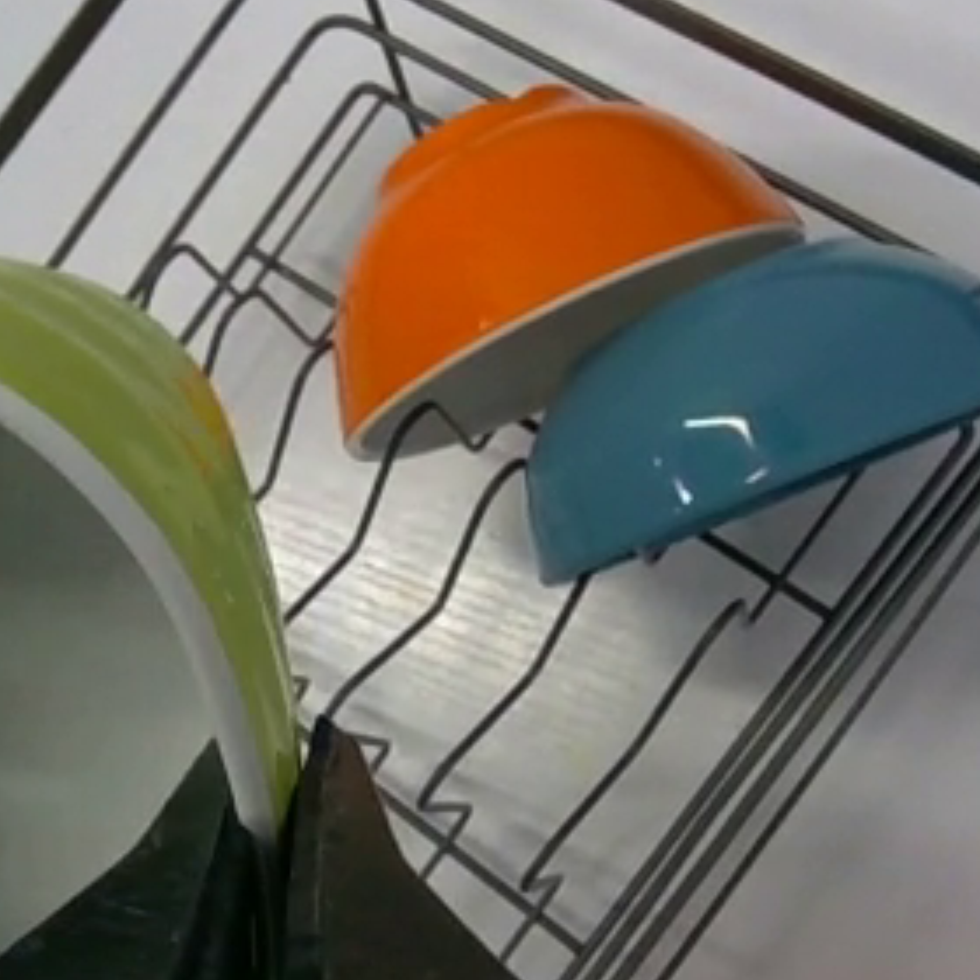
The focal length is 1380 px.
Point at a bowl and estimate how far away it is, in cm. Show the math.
Pixel: (551, 215)
Edges: (338, 367), (698, 130)
Size in pixels = √((698 - 338)² + (367 - 130)²) = 431 px
Real size ≈ 9.4 cm
Distance from the camera = focal length · real size / size in pixels = 1380 · 9.4 / 431 = 30.1 cm
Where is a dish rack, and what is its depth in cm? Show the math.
Pixel: (596, 743)
Edges: (40, 66), (898, 660)
Size in pixels = √((898 - 40)² + (660 - 66)²) = 1044 px
Real size ≈ 27.5 cm
Distance from the camera = focal length · real size / size in pixels = 1380 · 27.5 / 1044 = 36.4 cm
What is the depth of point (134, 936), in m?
0.090
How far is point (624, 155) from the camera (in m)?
0.291
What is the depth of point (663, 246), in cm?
27.6
